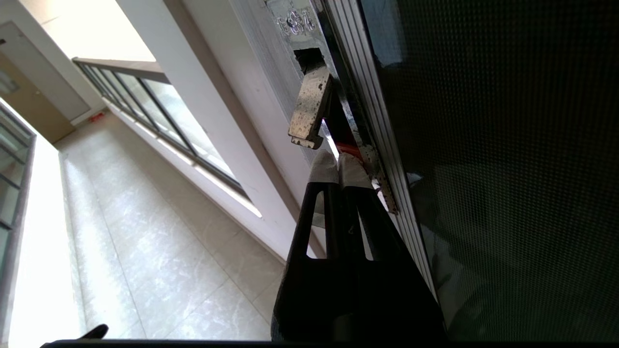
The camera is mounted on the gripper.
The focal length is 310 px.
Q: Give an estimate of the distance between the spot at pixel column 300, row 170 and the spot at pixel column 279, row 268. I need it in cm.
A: It comes to 125 cm.
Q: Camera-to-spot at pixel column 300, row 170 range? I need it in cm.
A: About 80 cm.
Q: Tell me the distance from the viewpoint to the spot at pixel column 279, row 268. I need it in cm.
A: I'd estimate 190 cm.
